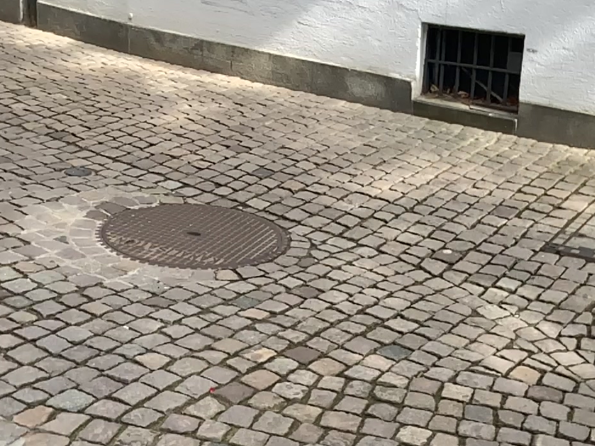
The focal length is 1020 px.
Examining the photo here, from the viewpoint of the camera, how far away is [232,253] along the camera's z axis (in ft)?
12.6

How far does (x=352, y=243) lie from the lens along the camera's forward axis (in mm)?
3997

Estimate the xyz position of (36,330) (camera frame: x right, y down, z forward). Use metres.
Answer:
(-0.77, 0.32, 3.13)

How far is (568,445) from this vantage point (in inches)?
104

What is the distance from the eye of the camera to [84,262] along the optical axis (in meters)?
3.67

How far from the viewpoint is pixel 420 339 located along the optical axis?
10.6 feet

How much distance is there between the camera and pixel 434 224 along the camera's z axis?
4203mm

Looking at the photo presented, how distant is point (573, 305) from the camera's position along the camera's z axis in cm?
348

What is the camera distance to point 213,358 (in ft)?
9.91

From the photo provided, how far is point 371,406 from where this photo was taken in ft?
9.16
